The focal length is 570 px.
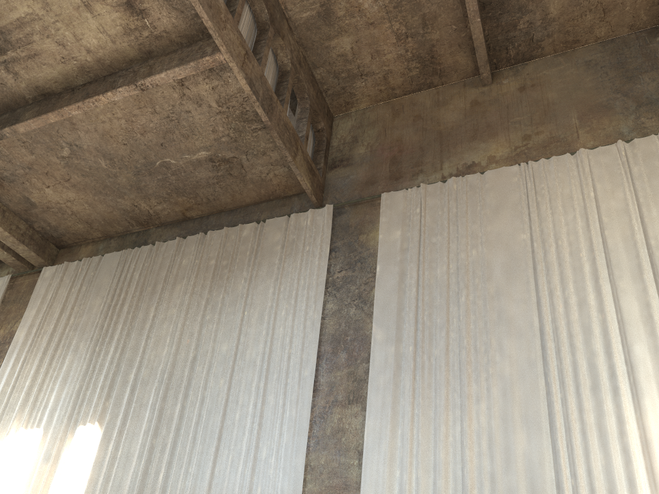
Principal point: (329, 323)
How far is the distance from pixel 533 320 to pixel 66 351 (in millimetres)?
9234

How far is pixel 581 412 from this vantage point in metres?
7.22

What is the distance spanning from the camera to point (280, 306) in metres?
10.2

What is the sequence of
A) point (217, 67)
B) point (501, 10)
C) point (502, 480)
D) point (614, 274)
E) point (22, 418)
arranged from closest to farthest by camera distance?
point (502, 480) → point (614, 274) → point (217, 67) → point (501, 10) → point (22, 418)

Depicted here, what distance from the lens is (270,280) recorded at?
10.6 metres

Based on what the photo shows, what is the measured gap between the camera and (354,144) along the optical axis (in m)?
11.9

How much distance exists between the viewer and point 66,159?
37.9 ft

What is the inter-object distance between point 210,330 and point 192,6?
530 cm

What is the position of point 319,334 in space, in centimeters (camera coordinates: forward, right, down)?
(972, -17, 18)

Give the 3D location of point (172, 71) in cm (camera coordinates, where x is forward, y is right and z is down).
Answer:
(892, -247, -397)

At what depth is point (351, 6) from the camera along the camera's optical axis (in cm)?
1054

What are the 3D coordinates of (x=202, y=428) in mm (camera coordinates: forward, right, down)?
(9406, -2114, 1741)

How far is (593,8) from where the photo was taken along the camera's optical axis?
1018 centimetres

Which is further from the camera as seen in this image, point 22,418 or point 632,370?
point 22,418

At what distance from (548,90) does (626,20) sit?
178 cm

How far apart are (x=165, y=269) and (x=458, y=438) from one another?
7261mm

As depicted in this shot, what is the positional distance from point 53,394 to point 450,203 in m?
8.52

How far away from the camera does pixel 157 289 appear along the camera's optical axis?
11.7m

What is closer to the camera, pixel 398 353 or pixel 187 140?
pixel 398 353

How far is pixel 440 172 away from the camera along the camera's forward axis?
416 inches

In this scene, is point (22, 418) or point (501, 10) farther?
point (22, 418)

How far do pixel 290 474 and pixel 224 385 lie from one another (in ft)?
7.16

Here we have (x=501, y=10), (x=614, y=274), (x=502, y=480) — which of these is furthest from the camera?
(x=501, y=10)
